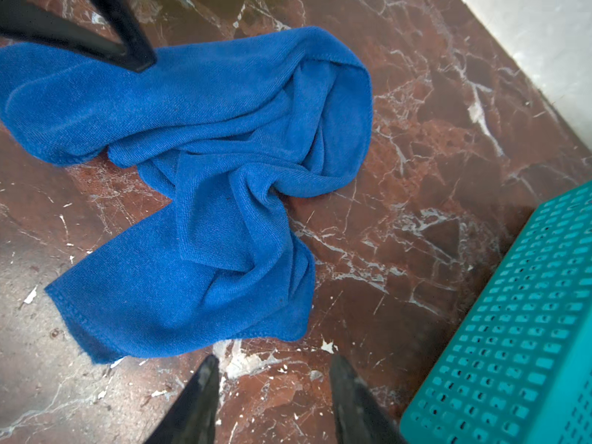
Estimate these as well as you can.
What's the range from the camera to the teal basket at column 541, row 326? -> 7.1 in
Find which of pixel column 98, row 156 and the table at column 426, row 115 lies farther from the camera. -> the table at column 426, row 115
Say which is nearer to the lens: pixel column 517, row 411 or pixel column 484, row 40. -> pixel column 517, row 411
please estimate depth for pixel column 57, row 374 -> 6.1 in
What's the z-distance of pixel column 420, row 61 from the camera? -> 11.7 in
So how far away from us is pixel column 286, row 431 in this picture? -> 7.6 in
